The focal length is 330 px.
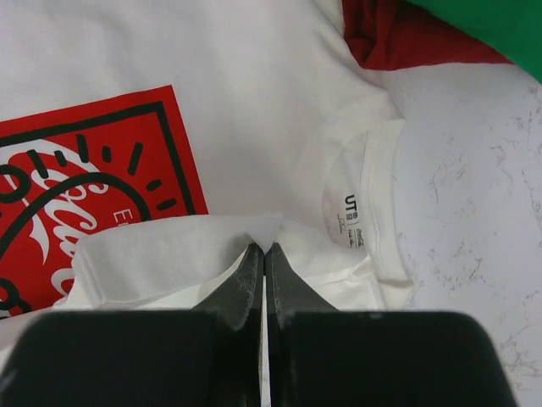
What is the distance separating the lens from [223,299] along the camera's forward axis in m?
0.085

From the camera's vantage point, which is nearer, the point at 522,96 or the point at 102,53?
the point at 102,53

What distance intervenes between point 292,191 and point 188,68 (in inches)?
4.88

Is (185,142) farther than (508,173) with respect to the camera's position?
No

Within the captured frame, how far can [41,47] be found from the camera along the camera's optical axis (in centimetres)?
22.5

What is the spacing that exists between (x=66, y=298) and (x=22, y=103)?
15.1cm

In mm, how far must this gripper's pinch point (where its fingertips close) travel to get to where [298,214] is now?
138

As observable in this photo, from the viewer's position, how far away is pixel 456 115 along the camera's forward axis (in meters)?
0.284

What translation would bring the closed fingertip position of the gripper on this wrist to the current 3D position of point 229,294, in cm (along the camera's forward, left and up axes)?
(-6.1, 0.9, -0.3)

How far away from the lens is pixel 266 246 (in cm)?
14.4

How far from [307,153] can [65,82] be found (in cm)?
18.6

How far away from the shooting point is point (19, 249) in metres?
0.254

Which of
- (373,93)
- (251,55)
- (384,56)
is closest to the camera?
(384,56)

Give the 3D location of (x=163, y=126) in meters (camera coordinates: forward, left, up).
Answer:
(0.249, 0.080, 0.058)

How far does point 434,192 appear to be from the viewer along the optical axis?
299 millimetres

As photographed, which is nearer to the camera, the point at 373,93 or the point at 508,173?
the point at 373,93

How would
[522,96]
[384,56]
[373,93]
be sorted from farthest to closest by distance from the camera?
[522,96] > [373,93] > [384,56]

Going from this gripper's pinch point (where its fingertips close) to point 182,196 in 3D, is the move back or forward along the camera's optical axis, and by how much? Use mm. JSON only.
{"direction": "forward", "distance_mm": 115}

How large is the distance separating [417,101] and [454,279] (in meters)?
0.179

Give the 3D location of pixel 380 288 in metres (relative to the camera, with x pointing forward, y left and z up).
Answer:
(0.305, -0.103, -0.078)

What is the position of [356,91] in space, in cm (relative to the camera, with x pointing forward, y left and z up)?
(26.5, -7.0, 9.0)

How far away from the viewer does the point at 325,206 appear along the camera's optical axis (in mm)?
285

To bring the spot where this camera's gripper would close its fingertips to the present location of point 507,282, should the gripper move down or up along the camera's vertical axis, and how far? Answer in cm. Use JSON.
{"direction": "down", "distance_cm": 6.0}

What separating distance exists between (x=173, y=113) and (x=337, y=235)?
170mm

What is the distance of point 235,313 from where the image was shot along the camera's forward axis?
0.074 metres

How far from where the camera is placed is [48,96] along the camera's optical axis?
9.16 inches

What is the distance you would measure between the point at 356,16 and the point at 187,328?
265 millimetres
